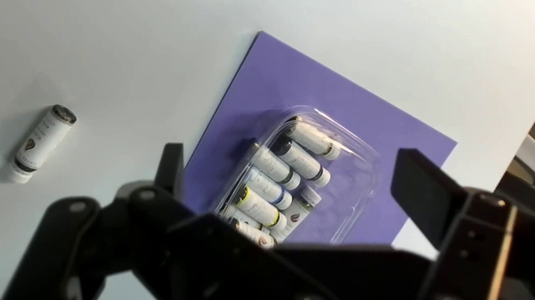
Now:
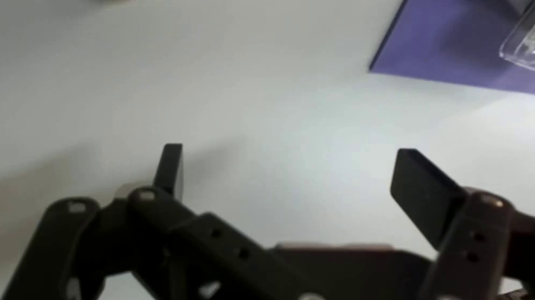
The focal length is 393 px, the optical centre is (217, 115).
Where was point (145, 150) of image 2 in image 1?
[6, 258]
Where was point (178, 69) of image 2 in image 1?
[34, 217]
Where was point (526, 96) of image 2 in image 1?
hidden
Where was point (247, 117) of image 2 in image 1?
hidden
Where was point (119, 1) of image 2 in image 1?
[9, 182]
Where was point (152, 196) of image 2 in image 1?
on the gripper
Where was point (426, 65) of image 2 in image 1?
hidden
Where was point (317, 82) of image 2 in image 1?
hidden
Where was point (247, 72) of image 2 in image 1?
hidden
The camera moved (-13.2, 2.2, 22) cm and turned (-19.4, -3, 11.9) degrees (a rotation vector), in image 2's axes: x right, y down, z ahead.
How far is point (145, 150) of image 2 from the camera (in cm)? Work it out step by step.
Same point in image 1: (6, 258)
Lens distortion: small
Without the rotation = (6, 258) rotated by (19.4, 3, -11.9) degrees = (64, 152)
Disparity in x = 64 - 145 = -81 px
Pixels from centre = 64 - 217 = -153 px
Depth = (focal length × move right - pixels from centre × move ahead) / disparity = (393 × (-13.2) - (-153) × 22) / (-81) = (-5187.6 - (-3366)) / (-81) = -1821.6 / (-81) = 22.5 cm
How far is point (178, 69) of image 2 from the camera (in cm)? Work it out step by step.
Same point in image 1: (34, 217)
Lens distortion: small
Without the rotation = (34, 217) rotated by (19.4, 3, -11.9) degrees = (75, 113)
Disparity in x = 75 - 178 = -103 px
Pixels from centre = 75 - 217 = -142 px
Depth = (focal length × move right - pixels from centre × move ahead) / disparity = (393 × (-13.2) - (-142) × 22) / (-103) = (-5187.6 - (-3124)) / (-103) = -2063.6 / (-103) = 20.0 cm
